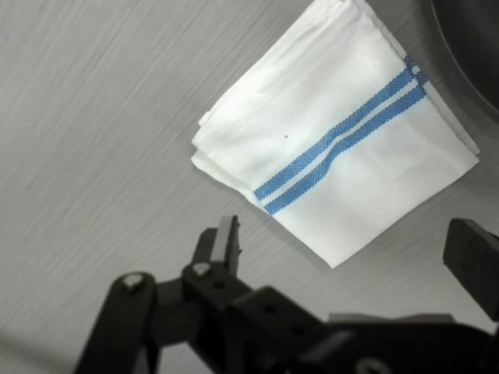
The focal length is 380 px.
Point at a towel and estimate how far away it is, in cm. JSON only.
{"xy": [332, 136], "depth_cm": 27.5}
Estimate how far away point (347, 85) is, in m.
0.26
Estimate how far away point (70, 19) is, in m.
0.25
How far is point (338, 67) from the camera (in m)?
0.25
